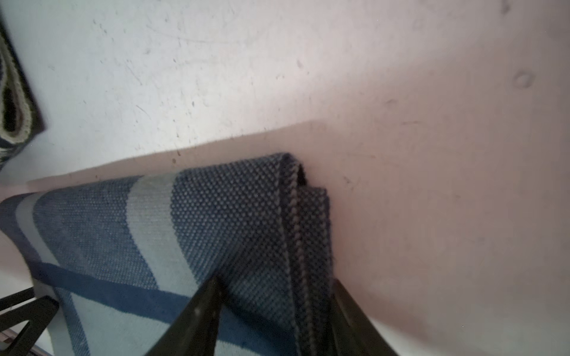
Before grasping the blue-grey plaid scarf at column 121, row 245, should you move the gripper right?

No.

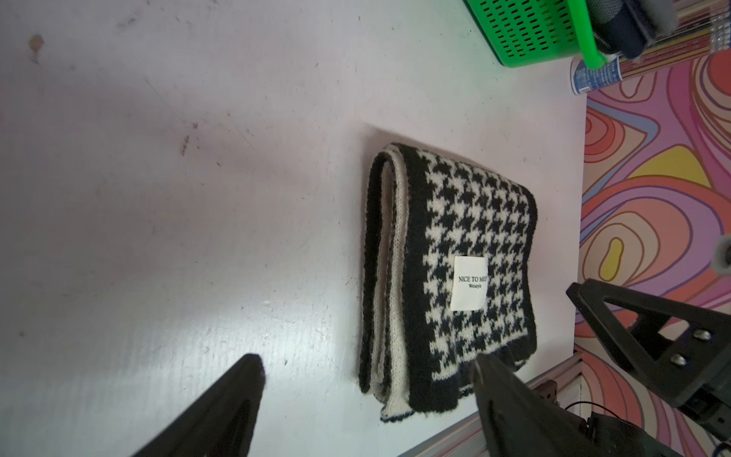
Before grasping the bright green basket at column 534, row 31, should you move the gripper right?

Yes.

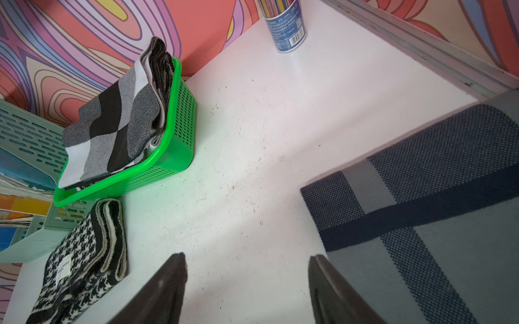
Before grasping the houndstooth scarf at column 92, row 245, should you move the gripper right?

No.

